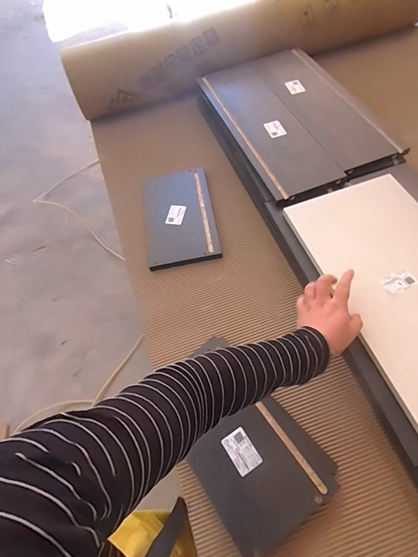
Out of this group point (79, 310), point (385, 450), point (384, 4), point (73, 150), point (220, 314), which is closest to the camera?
point (385, 450)

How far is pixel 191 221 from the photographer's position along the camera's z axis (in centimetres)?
82.7

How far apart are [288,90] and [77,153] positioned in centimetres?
160.7

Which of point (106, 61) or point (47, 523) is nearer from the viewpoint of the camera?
point (47, 523)

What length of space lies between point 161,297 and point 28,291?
1.290 metres

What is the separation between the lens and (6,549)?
0.513 ft

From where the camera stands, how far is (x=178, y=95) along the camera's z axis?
40.55 inches

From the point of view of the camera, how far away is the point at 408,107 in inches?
41.49

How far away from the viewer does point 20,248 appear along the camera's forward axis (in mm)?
1871

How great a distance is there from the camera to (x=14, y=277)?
5.861 ft

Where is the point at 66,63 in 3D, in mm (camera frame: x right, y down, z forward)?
(-391, -591, 922)

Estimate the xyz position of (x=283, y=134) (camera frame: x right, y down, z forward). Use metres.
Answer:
(0.184, -0.355, 0.830)

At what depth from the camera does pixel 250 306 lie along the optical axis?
0.744 m

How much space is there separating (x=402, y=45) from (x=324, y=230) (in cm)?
76.8

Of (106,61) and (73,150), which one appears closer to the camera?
(106,61)

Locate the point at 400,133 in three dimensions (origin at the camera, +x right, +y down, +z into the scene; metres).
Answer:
(0.619, -0.471, 1.090)

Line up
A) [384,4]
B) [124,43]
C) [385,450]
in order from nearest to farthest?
[385,450], [124,43], [384,4]

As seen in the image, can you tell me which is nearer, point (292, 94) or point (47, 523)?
point (47, 523)

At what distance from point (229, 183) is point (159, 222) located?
21.6cm

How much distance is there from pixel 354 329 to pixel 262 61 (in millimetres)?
871

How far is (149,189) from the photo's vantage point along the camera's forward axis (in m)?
0.887

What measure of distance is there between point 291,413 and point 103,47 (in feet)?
3.202

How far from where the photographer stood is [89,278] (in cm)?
174.0
